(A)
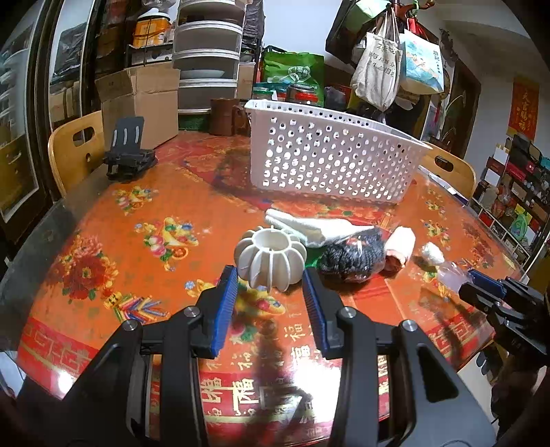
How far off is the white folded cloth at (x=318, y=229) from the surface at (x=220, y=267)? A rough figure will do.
10 cm
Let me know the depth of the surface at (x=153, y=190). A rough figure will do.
29 cm
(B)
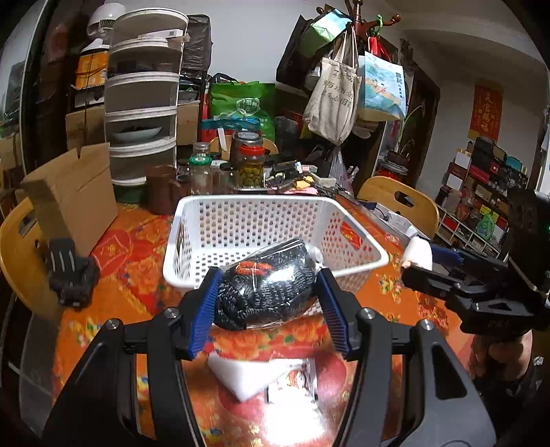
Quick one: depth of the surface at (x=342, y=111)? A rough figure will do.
83 cm
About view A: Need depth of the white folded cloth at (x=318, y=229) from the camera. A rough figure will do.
18 cm
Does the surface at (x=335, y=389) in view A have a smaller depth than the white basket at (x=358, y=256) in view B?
yep
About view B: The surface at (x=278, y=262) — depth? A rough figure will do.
11 cm
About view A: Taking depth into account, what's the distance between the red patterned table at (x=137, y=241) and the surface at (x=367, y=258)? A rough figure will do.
23 cm
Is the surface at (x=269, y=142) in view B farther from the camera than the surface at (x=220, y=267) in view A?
yep
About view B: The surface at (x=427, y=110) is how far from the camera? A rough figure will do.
208 cm
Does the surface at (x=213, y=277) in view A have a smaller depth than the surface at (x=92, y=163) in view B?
yep
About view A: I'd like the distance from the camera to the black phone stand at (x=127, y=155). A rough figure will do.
29 cm
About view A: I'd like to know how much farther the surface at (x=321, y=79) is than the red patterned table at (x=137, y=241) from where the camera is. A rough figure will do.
90 cm
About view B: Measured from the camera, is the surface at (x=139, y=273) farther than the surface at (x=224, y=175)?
nope
